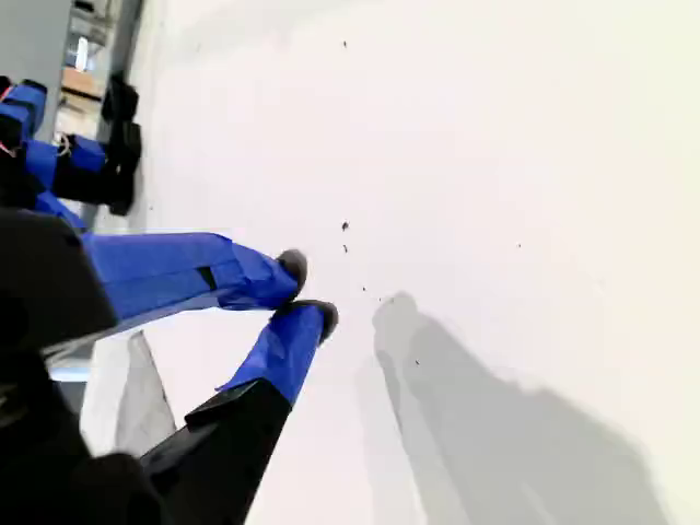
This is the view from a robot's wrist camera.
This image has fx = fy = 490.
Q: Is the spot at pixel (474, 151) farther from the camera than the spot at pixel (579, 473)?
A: Yes
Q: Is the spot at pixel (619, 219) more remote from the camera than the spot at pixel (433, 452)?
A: No
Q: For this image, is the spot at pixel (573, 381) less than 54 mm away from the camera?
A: No
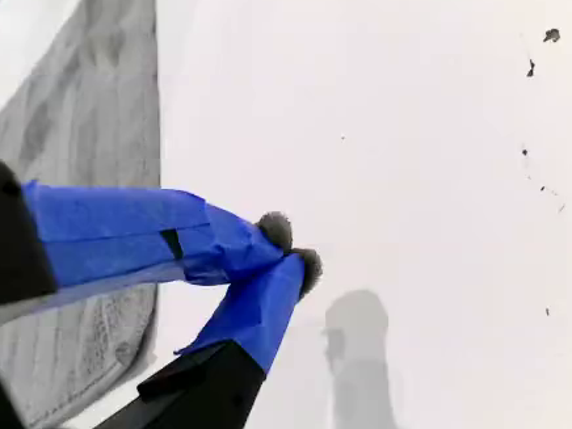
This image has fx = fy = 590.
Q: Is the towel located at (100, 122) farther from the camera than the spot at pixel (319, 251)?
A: Yes
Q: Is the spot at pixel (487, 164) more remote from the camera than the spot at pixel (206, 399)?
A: Yes
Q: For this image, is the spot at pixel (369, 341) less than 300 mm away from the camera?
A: Yes
